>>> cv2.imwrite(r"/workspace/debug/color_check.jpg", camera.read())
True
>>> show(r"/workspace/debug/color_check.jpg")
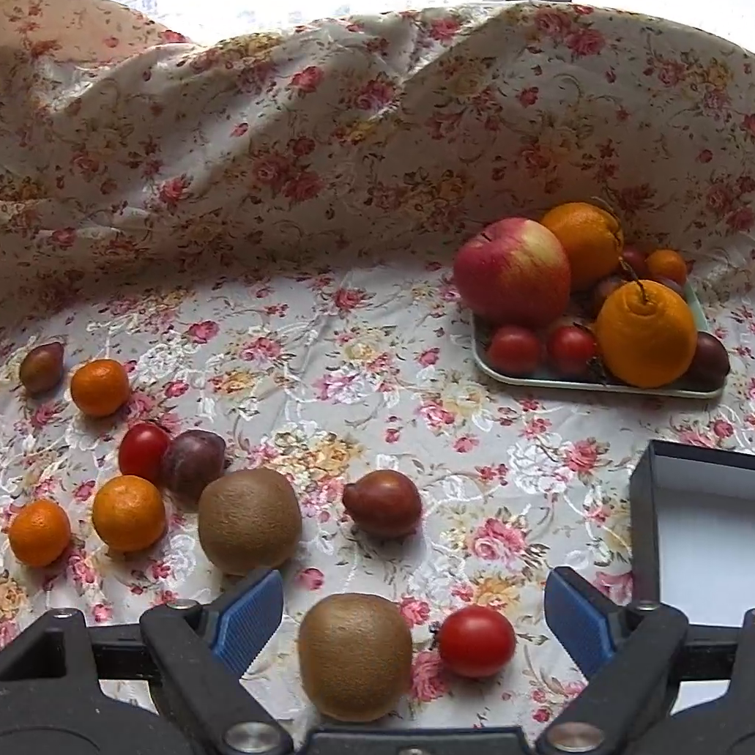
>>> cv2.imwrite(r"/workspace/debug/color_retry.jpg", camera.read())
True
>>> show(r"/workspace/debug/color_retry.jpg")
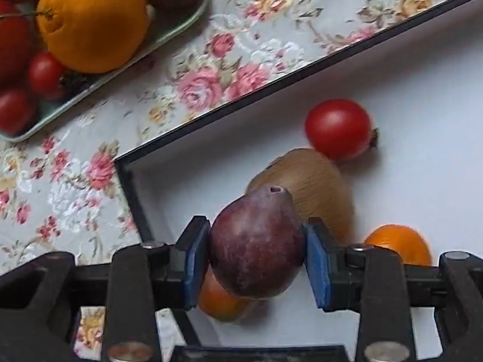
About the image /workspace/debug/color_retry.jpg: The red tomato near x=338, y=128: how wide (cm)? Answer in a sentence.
To grasp the red tomato near x=338, y=128, the gripper must open about 3.5 centimeters.
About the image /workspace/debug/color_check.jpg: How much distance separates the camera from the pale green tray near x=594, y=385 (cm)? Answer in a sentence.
Measured from the camera, the pale green tray near x=594, y=385 is 34.3 centimeters away.
